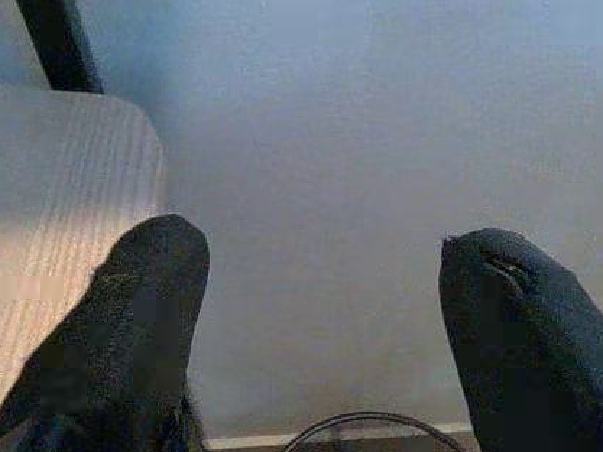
**Question:** Is the surface at (535, 197) more than 20 centimeters from where the picture was taken?
(A) Yes
(B) No
**Answer:** A

**Question:** Estimate the camera's range to the surface at (446, 119).
(A) 19.7 centimeters
(B) 38.2 centimeters
**Answer:** B

**Question:** From the viewpoint of this shot, is the surface at (592, 6) under 80 centimeters away?
(A) No
(B) Yes
**Answer:** B

**Question:** The surface at (140, 322) or the surface at (556, 98), which one's closer?
(A) the surface at (556, 98)
(B) the surface at (140, 322)
**Answer:** B

**Question:** how far away is the surface at (567, 321) from the camera in this shot
(A) 7.1 centimeters
(B) 4.1 centimeters
**Answer:** A

**Question:** I need the actual distance from the surface at (537, 16) to the surface at (567, 321), not the on-screen one.
(A) 71.8 centimeters
(B) 19.9 centimeters
(C) 30.5 centimeters
(D) 46.8 centimeters
**Answer:** C

**Question:** Has the surface at (537, 16) got more than 20 centimeters of space between it and the camera?
(A) No
(B) Yes
**Answer:** B

